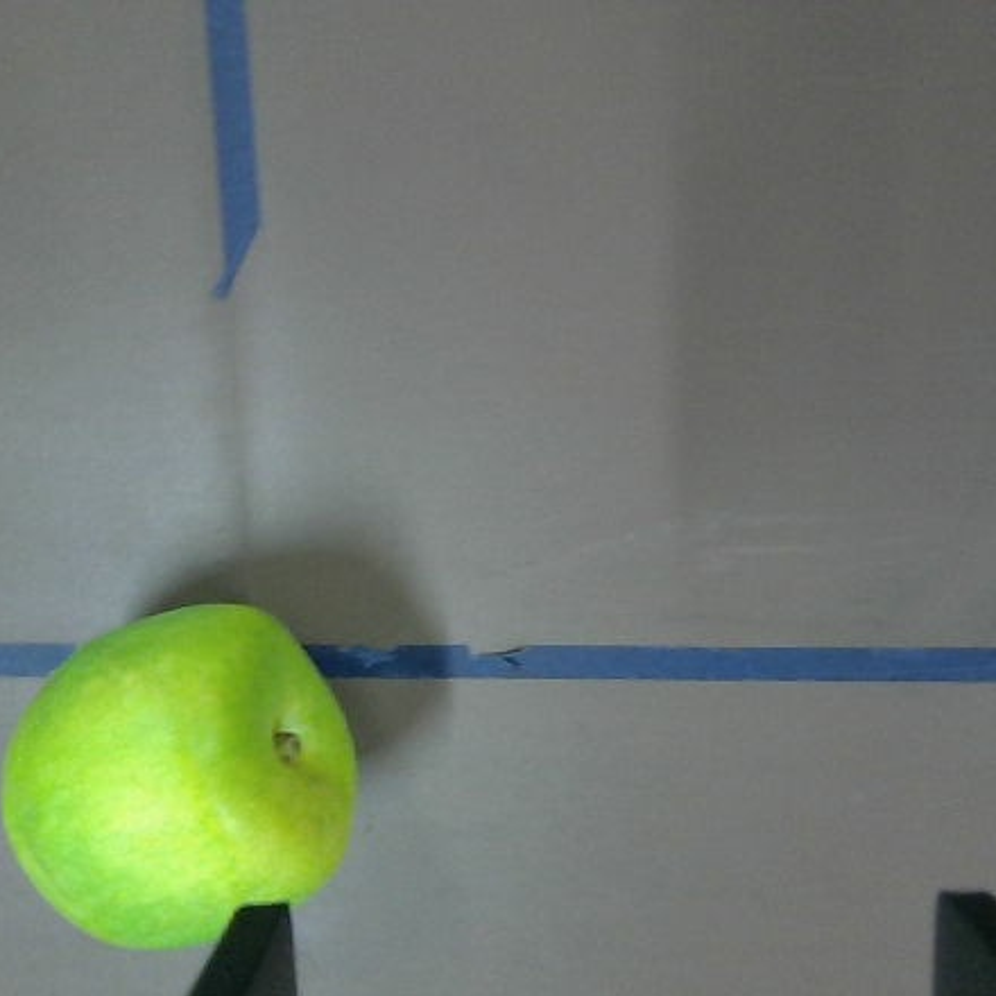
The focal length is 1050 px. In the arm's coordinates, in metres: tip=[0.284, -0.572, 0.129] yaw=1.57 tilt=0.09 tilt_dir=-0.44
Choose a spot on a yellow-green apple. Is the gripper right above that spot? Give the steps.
Yellow-green apple: pixel (179, 775)
Spot straight below the gripper: (591, 661)
Error right in the image ≈ -0.094 m
Error up in the image ≈ -0.007 m
Image right, in the arm's axes = (cos(yaw), sin(yaw)) = (cos(1.57), sin(1.57)) = (0.001, 1.000)
Image up, in the arm's axes = (-sin(yaw), cos(yaw)) = (-1.000, 0.001)
Move = error right × image right + error up × image up = -0.094 × (0.001, 1.000) + (-0.007) × (-1.000, 0.001) = (0.007, -0.094) m
Goal = tip + move = (0.284, -0.572) + (0.007, -0.094) = (0.291, -0.666) m
Length of the move = √(0.007² + (-0.094)²) = 0.094 m
Lined up (within 0.02 m)? 0.094 ≥ 0.02, so no
